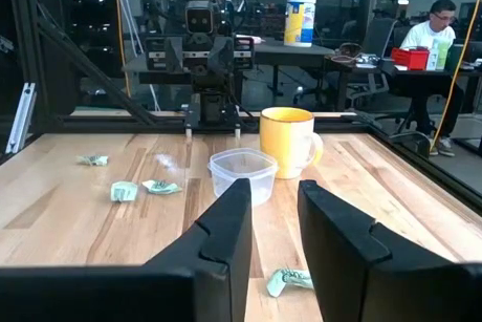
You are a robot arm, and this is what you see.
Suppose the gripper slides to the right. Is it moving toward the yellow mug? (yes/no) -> Yes
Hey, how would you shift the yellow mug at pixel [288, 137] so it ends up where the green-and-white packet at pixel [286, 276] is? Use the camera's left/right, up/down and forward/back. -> Left: 2.5 centimetres, down: 13.6 centimetres, back: 18.2 centimetres
